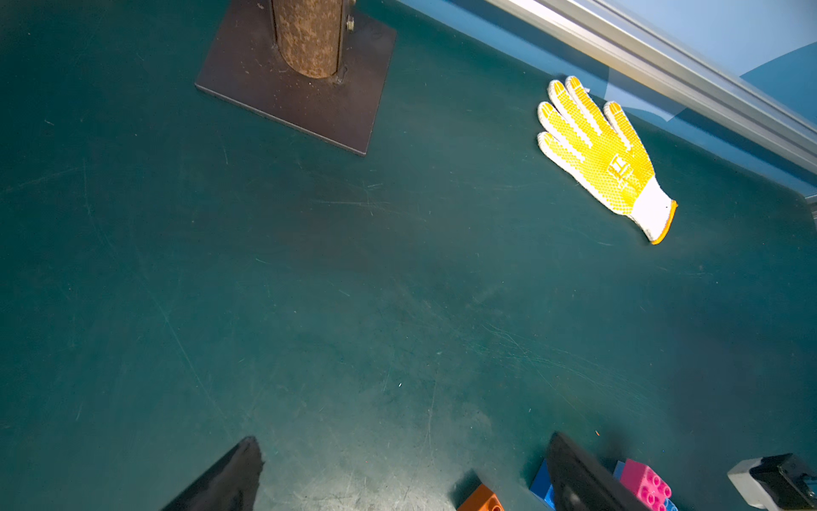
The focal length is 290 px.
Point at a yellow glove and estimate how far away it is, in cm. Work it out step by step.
Pixel: (594, 147)
Opposite edges: (552, 104), (675, 209)
Span in pixels = sqrt((675 - 552)^2 + (209 - 104)^2) = 162 px
Actual span ≈ 20.5 cm
Distance from the camera = focal length * actual span / span in pixels = 290 * 20.5 / 162 = 36.7 cm
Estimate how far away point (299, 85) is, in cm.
26.4
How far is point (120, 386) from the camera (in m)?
0.190
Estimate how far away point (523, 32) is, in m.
0.346
